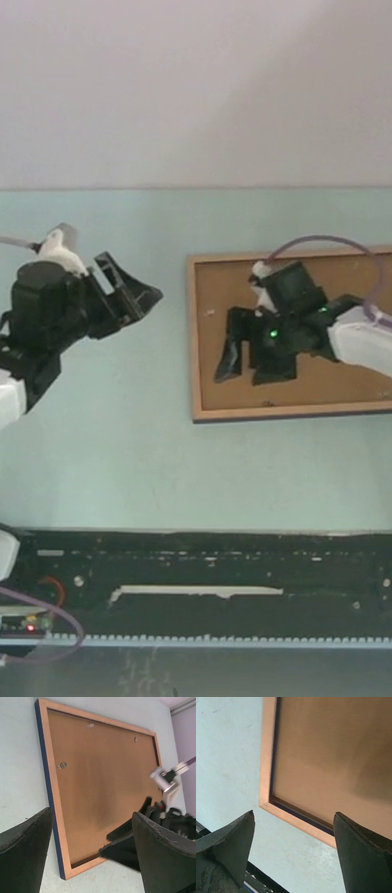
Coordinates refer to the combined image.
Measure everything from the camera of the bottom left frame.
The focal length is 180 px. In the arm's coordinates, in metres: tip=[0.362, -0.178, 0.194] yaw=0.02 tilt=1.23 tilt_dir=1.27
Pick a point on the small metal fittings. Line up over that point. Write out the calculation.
Small metal fittings: at (61, 765)
Going straight down, the gripper lands at: (18, 826)
Error right in the image ≈ 0.071 m
Error up in the image ≈ 0.120 m
Image right, in the arm's axes = (cos(yaw), sin(yaw)) = (cos(0.02), sin(0.02)) = (1.000, 0.020)
Image up, in the arm's axes = (-sin(yaw), cos(yaw)) = (-0.020, 1.000)
Move = error right * image right + error up * image up = 0.071 * (1.000, 0.020) + 0.120 * (-0.020, 1.000) = (0.069, 0.121) m
New position = tip + move = (0.362, -0.178) + (0.069, 0.121) = (0.431, -0.057) m
Distance to move = sqrt(0.069^2 + 0.121^2) = 0.139 m
Lined up already (within 0.02 m)? 0.139 >= 0.02, so no
